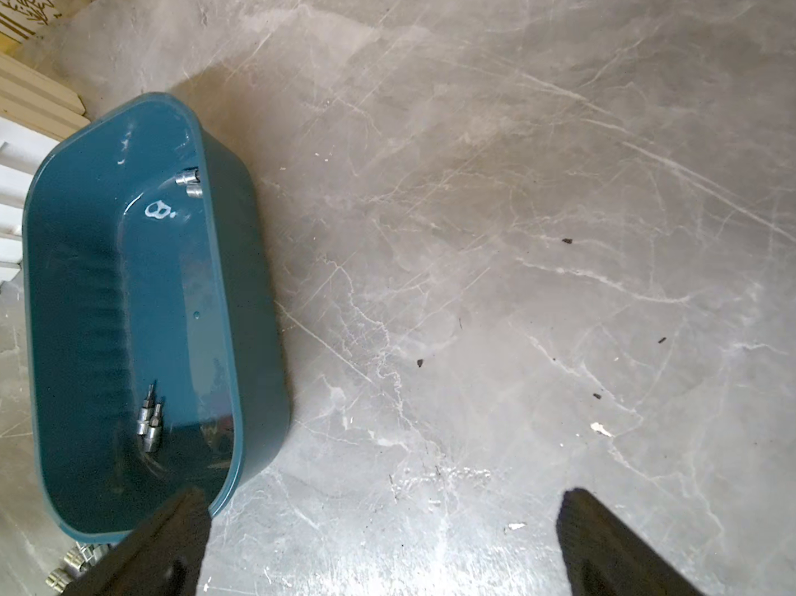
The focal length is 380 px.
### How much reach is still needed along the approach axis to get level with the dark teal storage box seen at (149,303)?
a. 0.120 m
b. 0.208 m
b.

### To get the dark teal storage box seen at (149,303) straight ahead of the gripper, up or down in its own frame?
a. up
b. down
b.

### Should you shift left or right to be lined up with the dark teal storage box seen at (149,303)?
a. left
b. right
a.

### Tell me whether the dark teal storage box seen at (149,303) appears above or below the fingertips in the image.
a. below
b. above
b.

